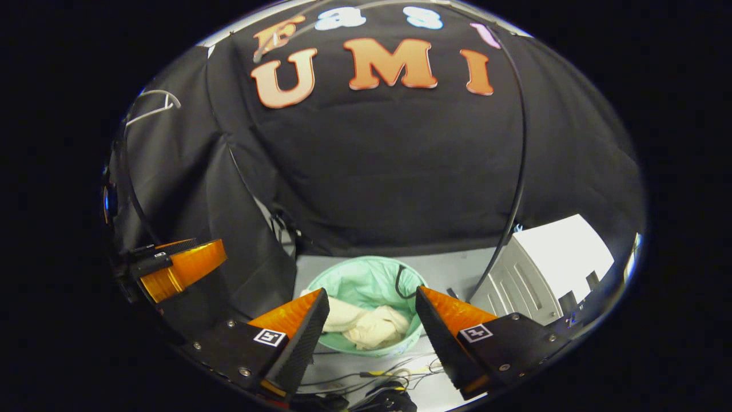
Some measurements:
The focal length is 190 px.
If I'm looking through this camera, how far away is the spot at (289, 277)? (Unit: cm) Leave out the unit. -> 102.9
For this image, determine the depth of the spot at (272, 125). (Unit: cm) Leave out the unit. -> 68.5
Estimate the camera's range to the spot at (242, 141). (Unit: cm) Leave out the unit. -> 70.7
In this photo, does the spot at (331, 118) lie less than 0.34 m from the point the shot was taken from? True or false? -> False.
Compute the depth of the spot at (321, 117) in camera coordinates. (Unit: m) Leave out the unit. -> 0.665
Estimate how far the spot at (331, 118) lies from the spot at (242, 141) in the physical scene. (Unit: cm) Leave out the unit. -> 49.2
